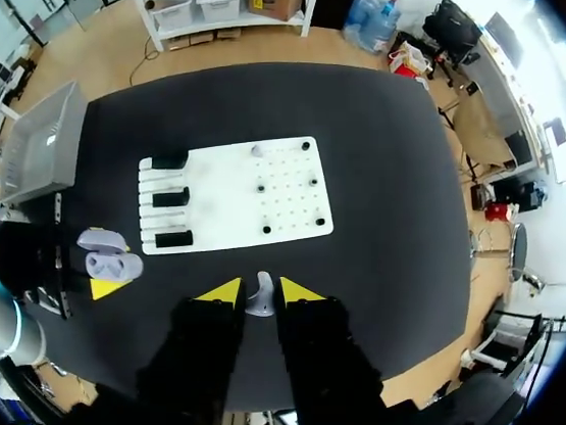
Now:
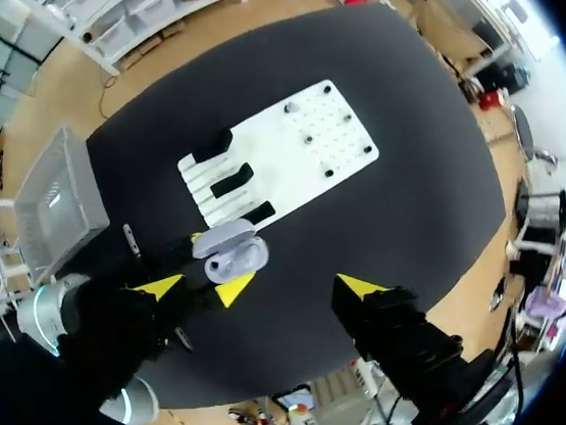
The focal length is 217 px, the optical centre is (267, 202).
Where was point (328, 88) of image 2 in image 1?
[307, 145]
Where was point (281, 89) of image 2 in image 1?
[263, 130]
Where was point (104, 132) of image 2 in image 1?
[103, 104]
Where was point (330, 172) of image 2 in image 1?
[268, 229]
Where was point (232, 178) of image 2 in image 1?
[173, 195]
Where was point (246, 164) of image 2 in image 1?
[186, 189]
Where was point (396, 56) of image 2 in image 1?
[403, 136]
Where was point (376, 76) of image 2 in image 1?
[369, 149]
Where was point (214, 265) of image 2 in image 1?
[93, 260]
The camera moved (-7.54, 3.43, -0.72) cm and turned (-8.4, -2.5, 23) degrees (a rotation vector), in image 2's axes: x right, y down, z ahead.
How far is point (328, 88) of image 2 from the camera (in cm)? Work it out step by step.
Same point in image 1: (307, 145)
Lens distortion: too large to triangulate
Depth by eye: about 31.4 cm
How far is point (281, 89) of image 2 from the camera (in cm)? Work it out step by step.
Same point in image 1: (263, 130)
Lens distortion: too large to triangulate
Depth by eye: about 33.1 cm
